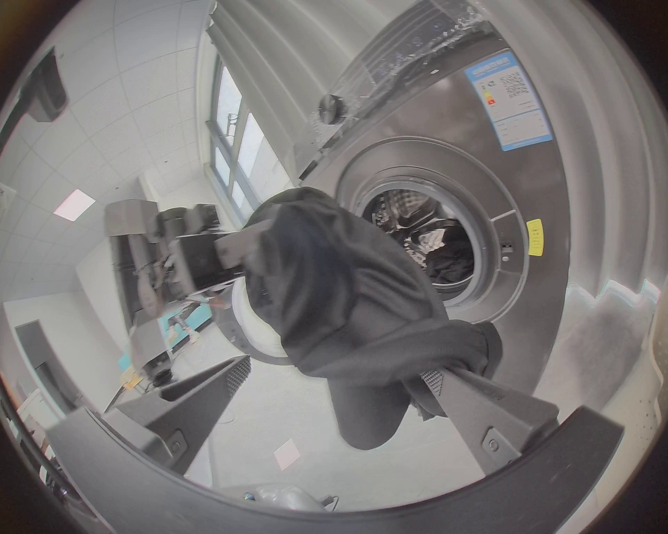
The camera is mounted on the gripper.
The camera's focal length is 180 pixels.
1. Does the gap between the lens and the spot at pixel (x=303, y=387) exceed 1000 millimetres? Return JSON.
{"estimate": false}
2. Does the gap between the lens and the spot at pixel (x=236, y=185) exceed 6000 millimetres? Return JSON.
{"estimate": false}
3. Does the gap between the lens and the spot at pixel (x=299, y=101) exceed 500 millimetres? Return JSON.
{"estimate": true}
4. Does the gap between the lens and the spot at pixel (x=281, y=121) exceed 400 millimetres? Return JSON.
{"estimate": true}
